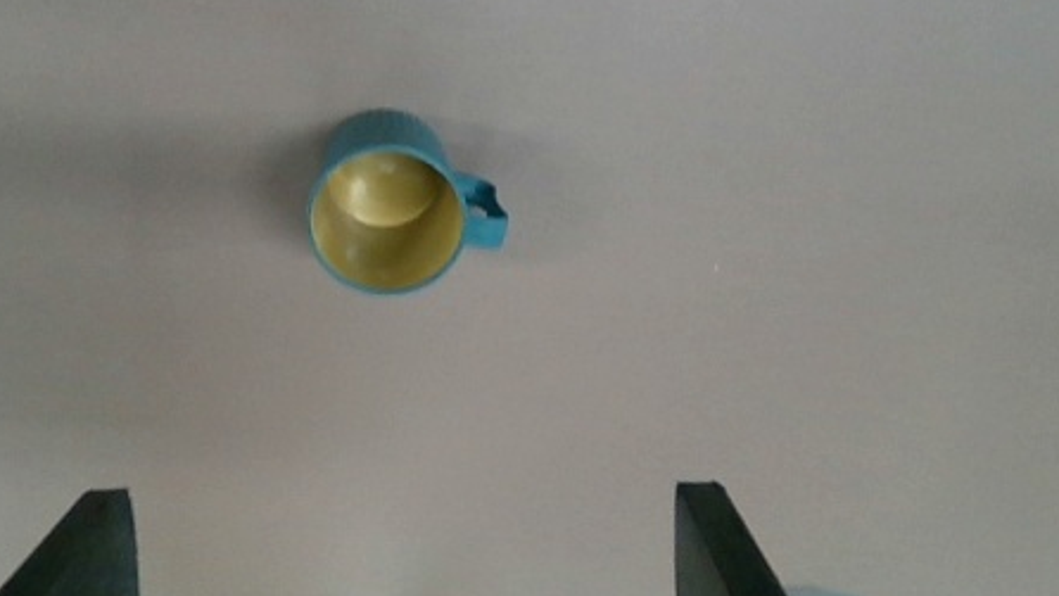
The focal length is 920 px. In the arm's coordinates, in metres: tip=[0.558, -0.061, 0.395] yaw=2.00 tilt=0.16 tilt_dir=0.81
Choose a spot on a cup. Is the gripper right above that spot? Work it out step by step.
Cup: at (395, 212)
Where the gripper would land: (400, 92)
Error right in the image ≈ -0.006 m
Error up in the image ≈ -0.072 m
Image right, in the arm's axes = (cos(yaw), sin(yaw)) = (cos(2.00), sin(2.00)) = (-0.416, 0.909)
Image up, in the arm's axes = (-sin(yaw), cos(yaw)) = (-0.909, -0.416)
Move = error right × image right + error up × image up = -0.006 × (-0.416, 0.909) + (-0.072) × (-0.909, -0.416) = (0.068, 0.024) m
New position = tip + move = (0.558, -0.061) + (0.068, 0.024) = (0.626, -0.037) m
Length of the move = √(0.068² + 0.024²) = 0.072 m
Lined up (within 0.02 m)? 0.072 ≥ 0.02, so no
